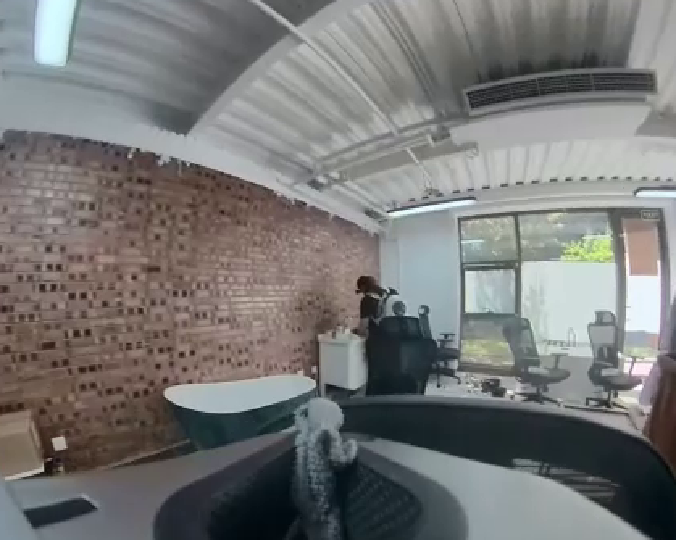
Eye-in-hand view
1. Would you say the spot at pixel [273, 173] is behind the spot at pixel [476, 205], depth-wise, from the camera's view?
No
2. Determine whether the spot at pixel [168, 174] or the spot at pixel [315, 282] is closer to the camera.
The spot at pixel [168, 174]
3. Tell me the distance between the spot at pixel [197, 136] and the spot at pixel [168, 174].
Approx. 0.4 m
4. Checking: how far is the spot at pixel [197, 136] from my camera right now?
Approx. 1.7 m
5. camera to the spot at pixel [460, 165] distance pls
Approx. 2.6 m
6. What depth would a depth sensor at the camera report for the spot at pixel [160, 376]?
Approx. 1.3 m
